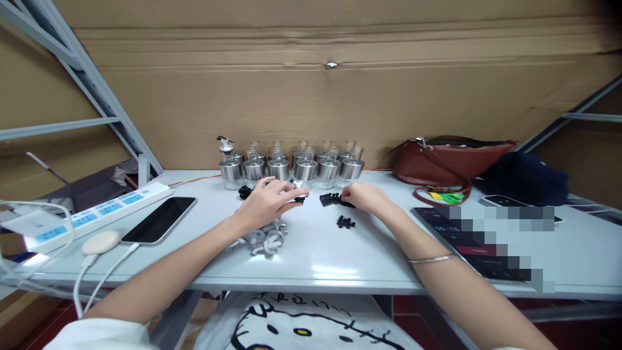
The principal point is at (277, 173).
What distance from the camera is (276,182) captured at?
0.26 meters

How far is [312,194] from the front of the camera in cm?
41.1

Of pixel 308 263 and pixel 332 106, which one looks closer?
pixel 308 263

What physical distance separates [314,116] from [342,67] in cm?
13.9

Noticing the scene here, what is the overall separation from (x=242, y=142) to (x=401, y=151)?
18.15 inches

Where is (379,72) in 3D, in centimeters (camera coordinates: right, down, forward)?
(22.5, -29.8, 33.9)

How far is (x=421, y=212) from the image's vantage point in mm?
336

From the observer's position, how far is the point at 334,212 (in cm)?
35.0

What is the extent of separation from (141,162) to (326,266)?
2.053ft

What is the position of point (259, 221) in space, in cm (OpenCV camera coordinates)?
(-2.8, 9.4, 23.2)

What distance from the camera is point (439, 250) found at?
0.685 ft

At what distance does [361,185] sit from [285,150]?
0.856ft

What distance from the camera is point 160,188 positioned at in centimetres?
40.6

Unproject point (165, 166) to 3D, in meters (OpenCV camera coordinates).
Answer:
(-0.402, -0.035, 0.550)

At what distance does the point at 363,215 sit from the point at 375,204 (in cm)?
8.8

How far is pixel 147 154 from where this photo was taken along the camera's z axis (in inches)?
19.57

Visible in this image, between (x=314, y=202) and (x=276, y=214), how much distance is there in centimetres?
16.5

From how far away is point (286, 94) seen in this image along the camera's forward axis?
1.268 feet

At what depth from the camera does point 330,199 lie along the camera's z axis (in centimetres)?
38.6
